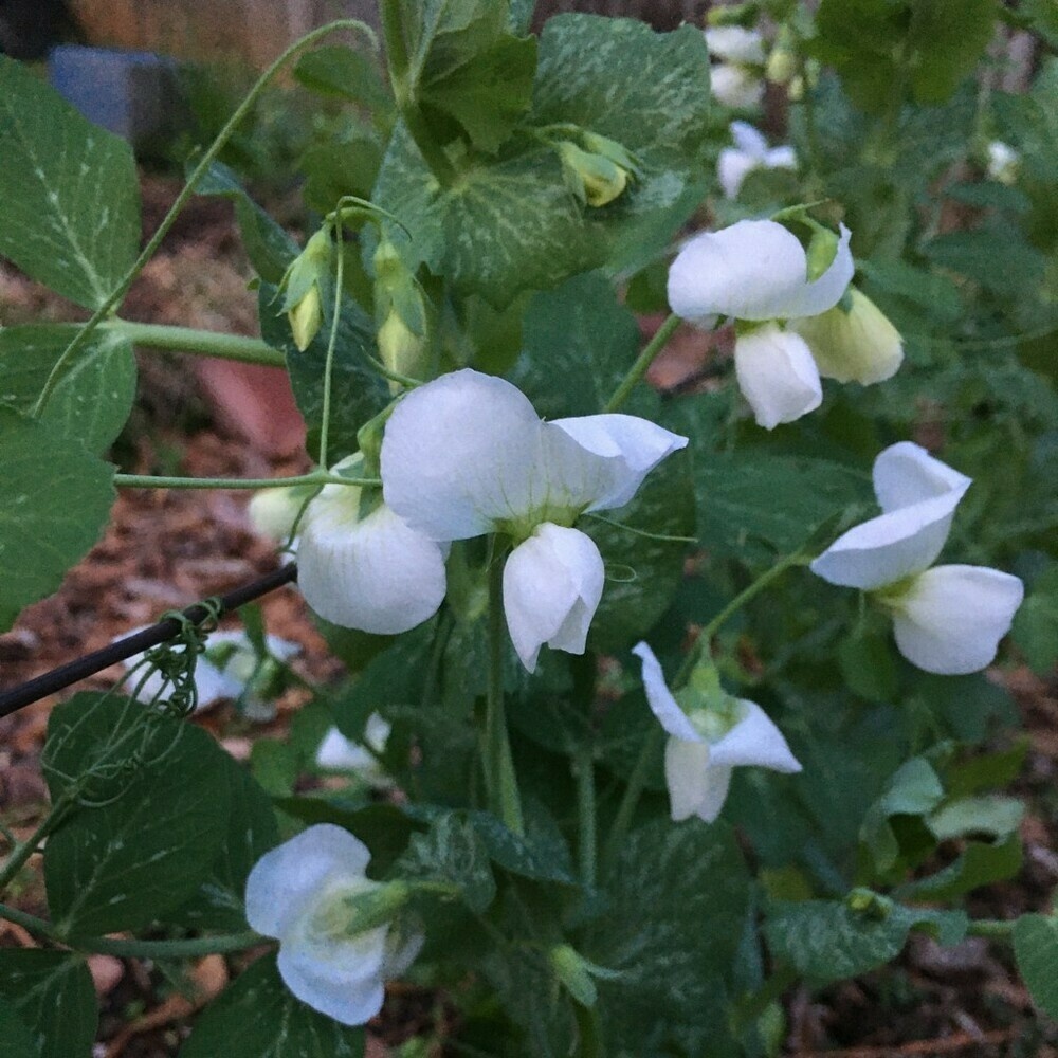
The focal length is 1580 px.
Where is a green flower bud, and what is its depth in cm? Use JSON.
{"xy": [853, 341], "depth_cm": 29.8}
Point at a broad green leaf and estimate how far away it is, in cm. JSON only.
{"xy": [129, 813], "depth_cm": 28.4}
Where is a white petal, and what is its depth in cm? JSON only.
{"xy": [753, 275], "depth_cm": 27.5}
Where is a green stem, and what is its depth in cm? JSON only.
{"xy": [182, 202], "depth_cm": 26.9}
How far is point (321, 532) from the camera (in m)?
0.253
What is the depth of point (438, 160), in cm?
28.9
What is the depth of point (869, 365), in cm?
30.0
